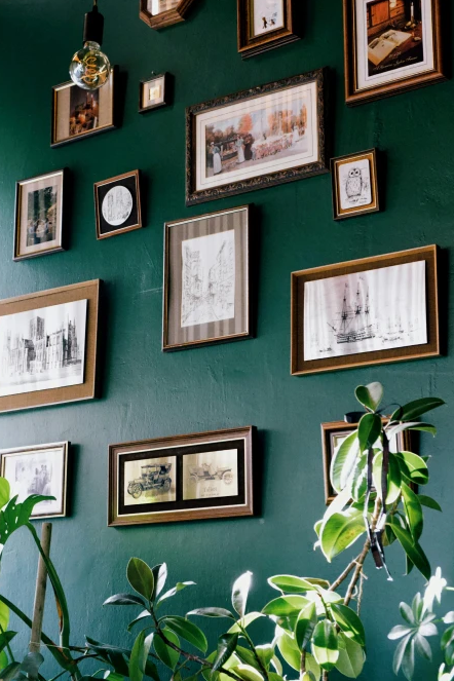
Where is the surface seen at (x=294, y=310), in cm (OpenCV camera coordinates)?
(21, -10, 297)

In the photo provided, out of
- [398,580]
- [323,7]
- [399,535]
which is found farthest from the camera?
[323,7]

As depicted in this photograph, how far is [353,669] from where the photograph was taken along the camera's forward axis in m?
2.31

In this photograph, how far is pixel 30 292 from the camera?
3.63m

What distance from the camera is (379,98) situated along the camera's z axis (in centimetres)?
296

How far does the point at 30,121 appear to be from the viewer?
3834 mm

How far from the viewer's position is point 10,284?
12.2 feet

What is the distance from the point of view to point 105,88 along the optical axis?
3603mm

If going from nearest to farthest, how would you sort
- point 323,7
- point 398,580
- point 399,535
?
1. point 399,535
2. point 398,580
3. point 323,7

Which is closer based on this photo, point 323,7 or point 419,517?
point 419,517

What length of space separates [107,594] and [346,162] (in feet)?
5.39

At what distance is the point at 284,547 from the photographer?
2.85m

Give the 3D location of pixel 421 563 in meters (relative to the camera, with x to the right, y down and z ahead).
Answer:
(0.46, 0.52, 2.19)

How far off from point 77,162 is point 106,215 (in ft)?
1.04

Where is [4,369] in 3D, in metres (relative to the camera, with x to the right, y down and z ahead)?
(-0.86, 0.11, 3.61)

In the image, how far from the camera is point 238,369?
3.06 meters

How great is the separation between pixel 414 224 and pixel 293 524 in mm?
989

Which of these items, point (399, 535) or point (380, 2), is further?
point (380, 2)

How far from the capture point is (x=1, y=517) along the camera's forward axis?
275 cm

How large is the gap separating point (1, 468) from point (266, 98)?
168 cm

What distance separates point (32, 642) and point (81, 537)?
568 millimetres

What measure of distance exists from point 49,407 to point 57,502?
1.18ft
